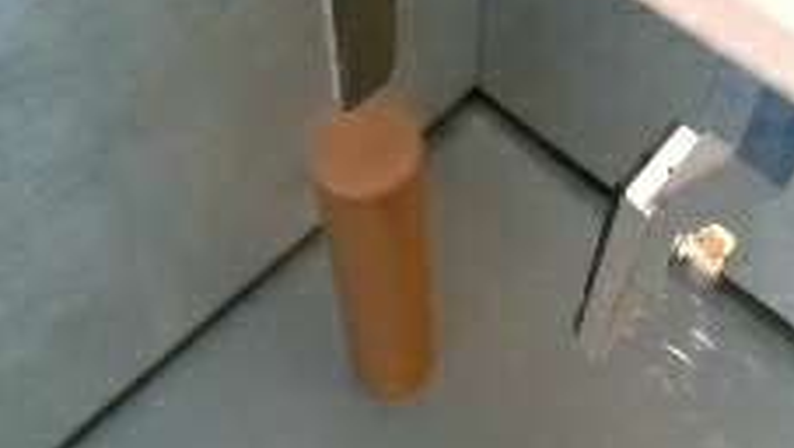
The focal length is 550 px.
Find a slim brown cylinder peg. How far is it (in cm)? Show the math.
Location: (369, 159)
Edge pixels: (331, 251), (426, 246)
Span in pixels = √((426 - 331)² + (251 - 246)²) = 95 px
Actual span ≈ 3.6 cm
Distance from the camera = focal length · actual span / span in pixels = 550 · 3.6 / 95 = 20.8 cm
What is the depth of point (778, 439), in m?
0.243
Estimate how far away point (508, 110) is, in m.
0.356
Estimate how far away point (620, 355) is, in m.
0.267
